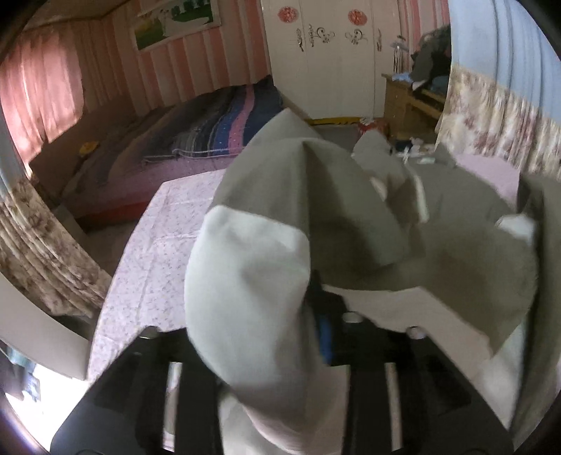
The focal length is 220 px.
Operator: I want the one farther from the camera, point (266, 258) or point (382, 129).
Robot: Point (382, 129).
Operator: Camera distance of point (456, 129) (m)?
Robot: 0.42 m.
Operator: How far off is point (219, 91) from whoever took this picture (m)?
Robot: 2.33 m.
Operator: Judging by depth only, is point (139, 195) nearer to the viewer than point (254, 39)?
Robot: Yes.
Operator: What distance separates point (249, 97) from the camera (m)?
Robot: 1.78 m.
